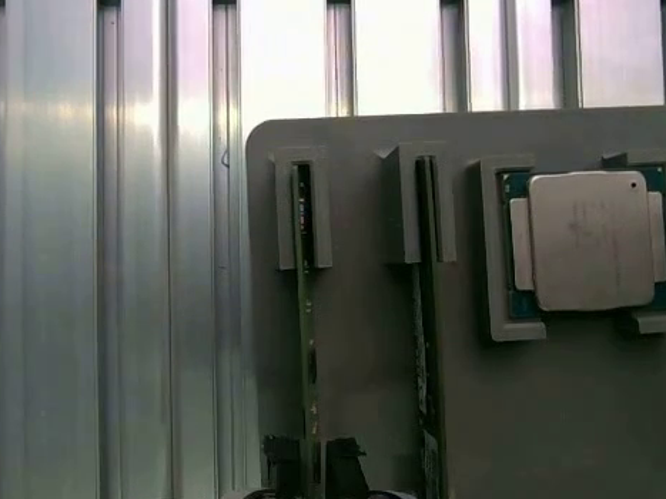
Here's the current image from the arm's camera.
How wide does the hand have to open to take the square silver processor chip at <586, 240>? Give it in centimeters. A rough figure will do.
roughly 4 centimeters
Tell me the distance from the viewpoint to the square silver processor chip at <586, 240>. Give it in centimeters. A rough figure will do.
Close to 17 centimeters.
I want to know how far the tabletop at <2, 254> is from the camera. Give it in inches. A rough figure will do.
Close to 7 inches.
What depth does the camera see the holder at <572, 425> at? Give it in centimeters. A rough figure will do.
Roughly 18 centimeters.
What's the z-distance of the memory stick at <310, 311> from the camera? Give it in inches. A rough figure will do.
Roughly 7 inches.
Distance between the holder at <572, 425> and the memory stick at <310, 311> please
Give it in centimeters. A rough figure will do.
It's about 9 centimeters.
